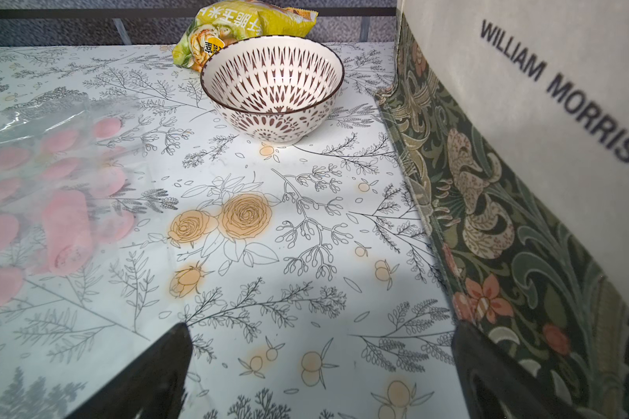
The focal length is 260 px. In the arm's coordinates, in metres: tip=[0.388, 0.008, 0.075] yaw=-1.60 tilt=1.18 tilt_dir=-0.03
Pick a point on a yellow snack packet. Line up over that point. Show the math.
Yellow snack packet: at (233, 20)
Where the gripper would land: (319, 368)
Offset right in the image ≈ -0.097 m
Offset up in the image ≈ 0.292 m
Image right, in the arm's axes = (cos(yaw), sin(yaw)) = (cos(-1.60), sin(-1.60)) = (-0.029, -1.000)
Image up, in the arm's axes = (-sin(yaw), cos(yaw)) = (1.000, -0.029)
Move = offset right * image right + offset up * image up = -0.097 * (-0.029, -1.000) + 0.292 * (1.000, -0.029) = (0.295, 0.089) m
Target = tip + move = (0.388, 0.008) + (0.295, 0.089) = (0.683, 0.097) m
Length of the move = sqrt(0.295^2 + 0.089^2) = 0.308 m
Lined up to begin with (within 0.02 m)? 0.308 >= 0.02, so no
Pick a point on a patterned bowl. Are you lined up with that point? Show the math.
Patterned bowl: at (272, 80)
Where the gripper would land: (319, 368)
Offset right in the image ≈ -0.049 m
Offset up in the image ≈ 0.224 m
Image right, in the arm's axes = (cos(yaw), sin(yaw)) = (cos(-1.60), sin(-1.60)) = (-0.029, -1.000)
Image up, in the arm's axes = (-sin(yaw), cos(yaw)) = (1.000, -0.029)
Move = offset right * image right + offset up * image up = -0.049 * (-0.029, -1.000) + 0.224 * (1.000, -0.029) = (0.225, 0.043) m
Target = tip + move = (0.388, 0.008) + (0.225, 0.043) = (0.613, 0.051) m
Length of the move = sqrt(0.225^2 + 0.043^2) = 0.229 m
Lined up (within 0.02 m)? 0.229 >= 0.02, so no
